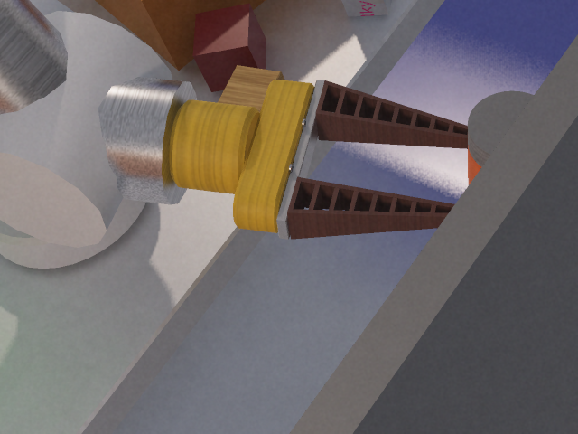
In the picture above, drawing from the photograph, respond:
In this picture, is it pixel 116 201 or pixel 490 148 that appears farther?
pixel 116 201

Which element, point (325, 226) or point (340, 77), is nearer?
point (325, 226)

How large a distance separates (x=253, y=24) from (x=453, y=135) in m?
0.250

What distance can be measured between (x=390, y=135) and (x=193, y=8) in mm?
260

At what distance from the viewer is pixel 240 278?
1.932 metres

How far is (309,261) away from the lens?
6.289ft

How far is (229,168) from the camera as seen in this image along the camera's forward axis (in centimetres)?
95.2

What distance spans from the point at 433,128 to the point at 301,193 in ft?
0.285

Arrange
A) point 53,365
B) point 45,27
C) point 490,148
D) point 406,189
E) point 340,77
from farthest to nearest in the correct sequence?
point 406,189 > point 340,77 > point 53,365 > point 45,27 > point 490,148

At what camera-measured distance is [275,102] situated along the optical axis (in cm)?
97.5

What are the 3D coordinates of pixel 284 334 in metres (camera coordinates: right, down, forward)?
(-0.005, 0.130, 1.869)

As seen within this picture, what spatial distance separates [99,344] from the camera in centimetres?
107.9

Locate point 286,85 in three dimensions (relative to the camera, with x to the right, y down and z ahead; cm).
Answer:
(-0.1, -7.7, 98.3)

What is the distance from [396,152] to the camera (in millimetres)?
1972

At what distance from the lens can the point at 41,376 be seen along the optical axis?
107.7cm

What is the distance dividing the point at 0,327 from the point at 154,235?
119 millimetres

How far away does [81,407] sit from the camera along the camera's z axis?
1.054 meters
